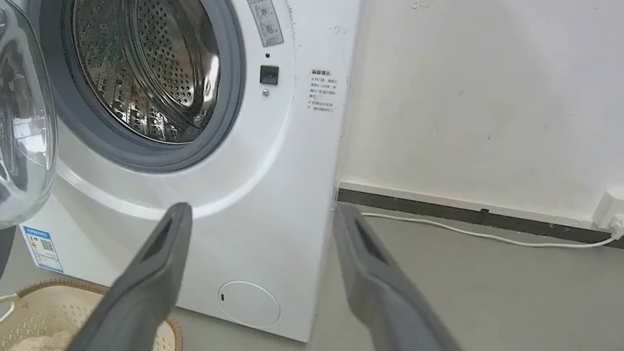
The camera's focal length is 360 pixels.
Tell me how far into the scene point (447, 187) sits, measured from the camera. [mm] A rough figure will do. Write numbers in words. One thousand twenty-three millimetres
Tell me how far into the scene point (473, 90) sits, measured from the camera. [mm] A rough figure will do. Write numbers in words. Nine hundred eight millimetres
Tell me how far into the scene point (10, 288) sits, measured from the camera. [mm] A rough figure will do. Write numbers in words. Six hundred forty-two millimetres
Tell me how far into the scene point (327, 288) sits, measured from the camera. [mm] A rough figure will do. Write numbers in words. Seven hundred seventy-eight millimetres
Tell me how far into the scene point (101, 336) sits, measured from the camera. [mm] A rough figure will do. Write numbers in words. Sixty-one millimetres
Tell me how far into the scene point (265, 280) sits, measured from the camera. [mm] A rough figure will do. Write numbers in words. Five hundred sixty-four millimetres
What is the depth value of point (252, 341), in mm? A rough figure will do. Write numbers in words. Six hundred thirty-eight millimetres
